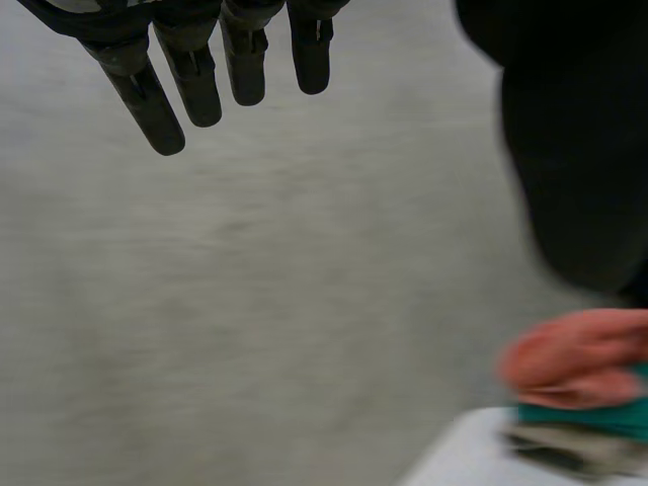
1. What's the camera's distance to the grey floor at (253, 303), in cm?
approx. 70.3 centimetres
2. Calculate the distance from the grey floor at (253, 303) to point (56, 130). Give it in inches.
approx. 16.5 inches
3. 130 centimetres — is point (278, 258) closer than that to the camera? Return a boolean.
true
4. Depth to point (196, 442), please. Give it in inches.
approx. 22.6 inches
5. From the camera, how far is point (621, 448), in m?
approx. 0.506 metres
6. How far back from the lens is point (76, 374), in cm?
approx. 52.3 centimetres
